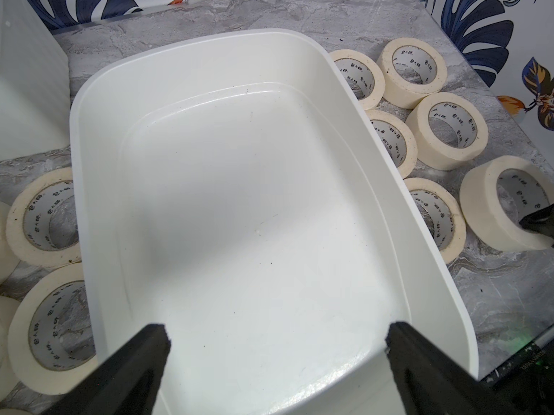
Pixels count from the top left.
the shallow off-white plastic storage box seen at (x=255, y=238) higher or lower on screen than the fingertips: higher
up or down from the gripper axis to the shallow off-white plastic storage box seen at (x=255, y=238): down
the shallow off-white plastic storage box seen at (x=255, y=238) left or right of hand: left
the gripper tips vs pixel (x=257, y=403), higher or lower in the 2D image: higher
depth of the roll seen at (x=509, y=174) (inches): 14
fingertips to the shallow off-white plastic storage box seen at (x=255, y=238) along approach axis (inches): 8
